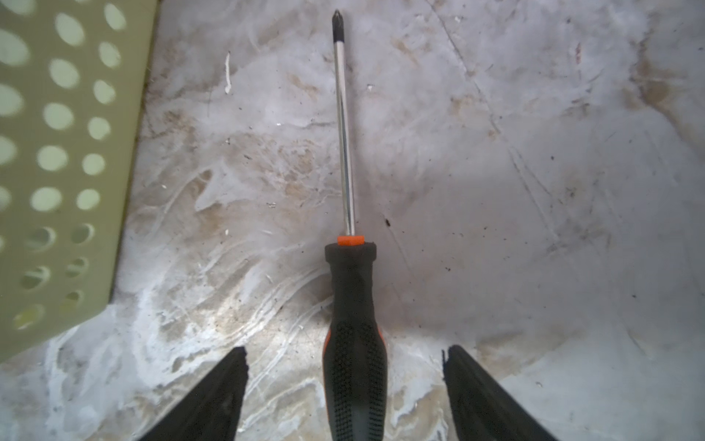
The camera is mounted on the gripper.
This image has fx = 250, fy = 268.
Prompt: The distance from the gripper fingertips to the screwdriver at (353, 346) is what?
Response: 1.1 centimetres

